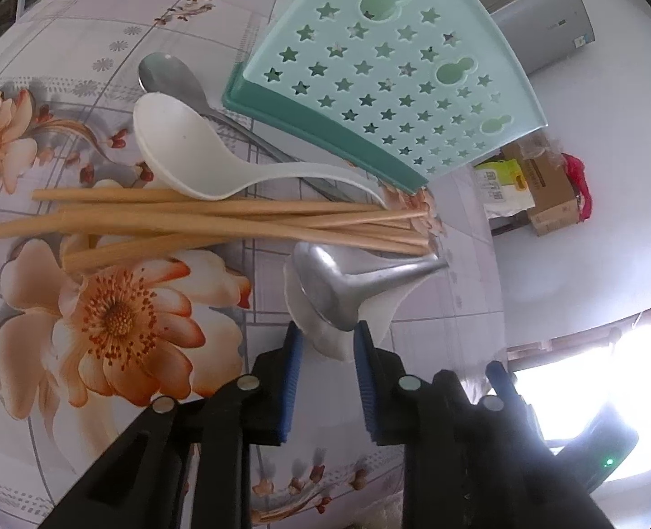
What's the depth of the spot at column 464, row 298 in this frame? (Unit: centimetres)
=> It's about 26.4 cm away.
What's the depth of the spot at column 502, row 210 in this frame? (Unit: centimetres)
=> It's about 107.8 cm away.
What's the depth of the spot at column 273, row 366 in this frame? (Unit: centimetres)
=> It's about 8.8 cm away.
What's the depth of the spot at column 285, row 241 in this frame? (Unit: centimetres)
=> It's about 14.4 cm away.
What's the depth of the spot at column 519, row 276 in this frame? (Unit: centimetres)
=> It's about 129.3 cm away.
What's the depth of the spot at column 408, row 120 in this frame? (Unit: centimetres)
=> It's about 16.2 cm away.
